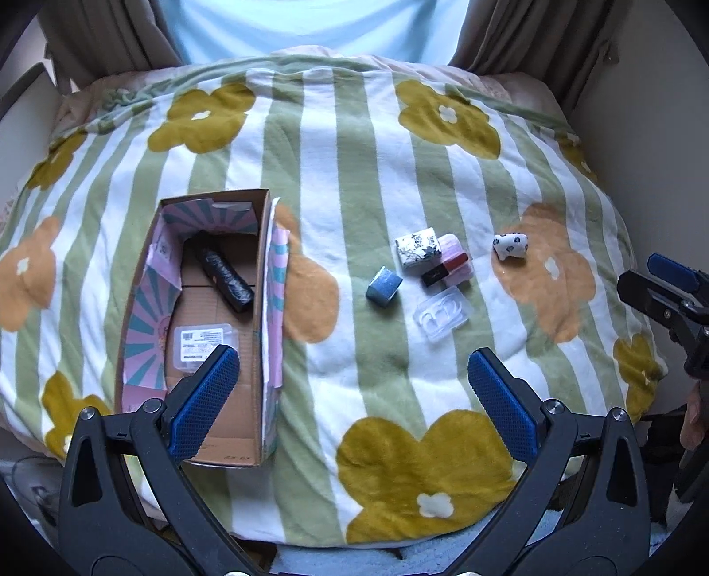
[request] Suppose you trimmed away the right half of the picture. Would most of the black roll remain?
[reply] Yes
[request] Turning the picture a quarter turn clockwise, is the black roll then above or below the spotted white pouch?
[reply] Above
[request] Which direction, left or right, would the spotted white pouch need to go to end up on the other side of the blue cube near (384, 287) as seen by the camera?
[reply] Left
